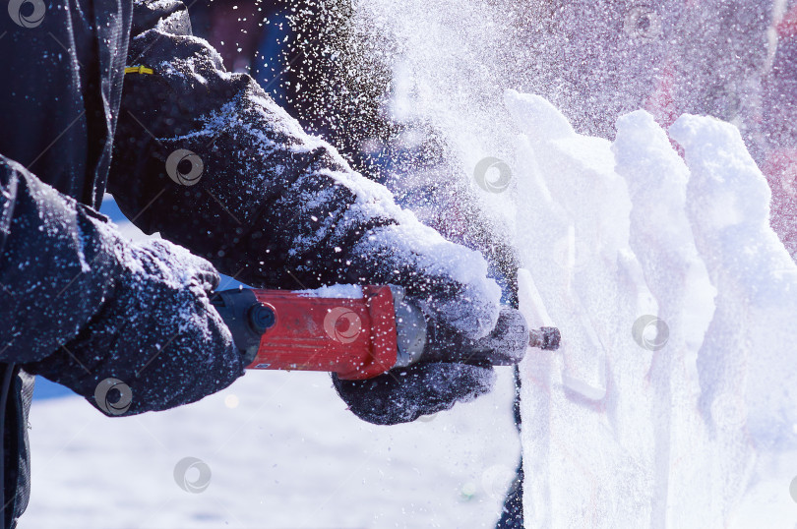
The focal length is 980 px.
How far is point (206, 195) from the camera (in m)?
1.113
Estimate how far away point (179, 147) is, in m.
1.096
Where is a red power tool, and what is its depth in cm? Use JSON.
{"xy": [358, 332], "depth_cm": 94.4}
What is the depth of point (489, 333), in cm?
101.3
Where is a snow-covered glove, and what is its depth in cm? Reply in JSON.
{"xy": [151, 334], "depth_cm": 79.8}
